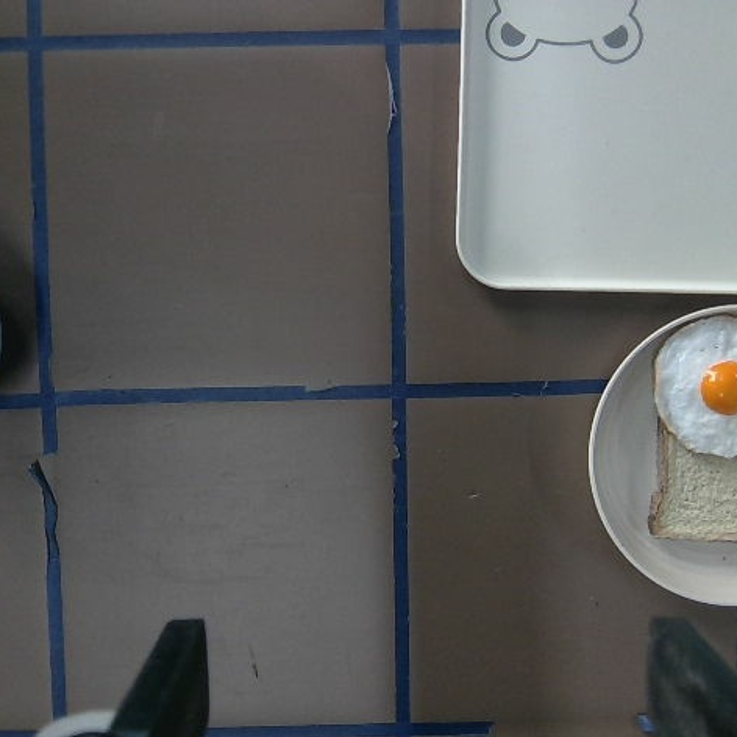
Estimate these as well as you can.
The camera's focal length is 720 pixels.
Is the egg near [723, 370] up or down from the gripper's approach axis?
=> Up
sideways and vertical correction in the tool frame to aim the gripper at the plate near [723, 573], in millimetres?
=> Right by 233 millimetres; down by 112 millimetres
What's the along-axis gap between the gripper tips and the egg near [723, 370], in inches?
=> 12.1 inches
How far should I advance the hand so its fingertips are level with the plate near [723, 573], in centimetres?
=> 32.3 centimetres
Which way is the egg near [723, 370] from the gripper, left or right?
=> Right
